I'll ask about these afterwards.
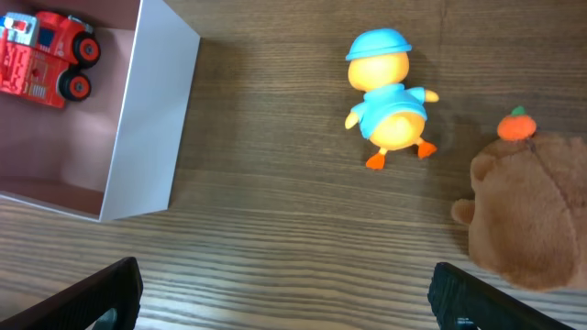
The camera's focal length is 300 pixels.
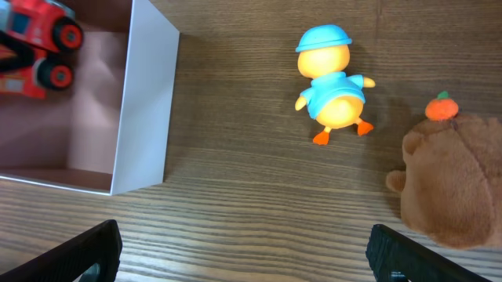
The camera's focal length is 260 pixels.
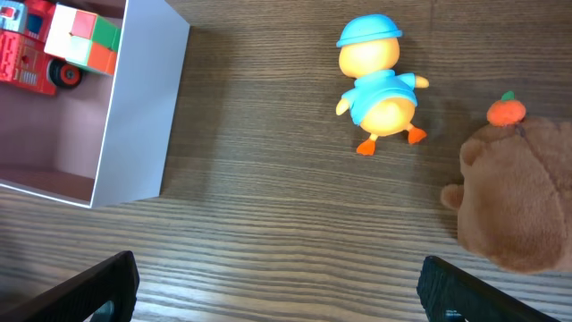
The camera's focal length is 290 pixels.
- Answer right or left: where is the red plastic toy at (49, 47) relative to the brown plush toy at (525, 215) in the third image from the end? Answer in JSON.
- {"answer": "left"}
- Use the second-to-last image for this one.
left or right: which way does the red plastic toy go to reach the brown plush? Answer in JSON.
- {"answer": "right"}
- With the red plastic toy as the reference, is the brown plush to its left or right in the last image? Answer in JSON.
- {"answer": "right"}
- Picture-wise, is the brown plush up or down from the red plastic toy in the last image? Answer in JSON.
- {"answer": "down"}
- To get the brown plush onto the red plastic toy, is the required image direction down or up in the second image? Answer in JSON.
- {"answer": "up"}
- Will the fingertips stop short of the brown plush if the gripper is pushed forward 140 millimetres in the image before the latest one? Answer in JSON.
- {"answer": false}
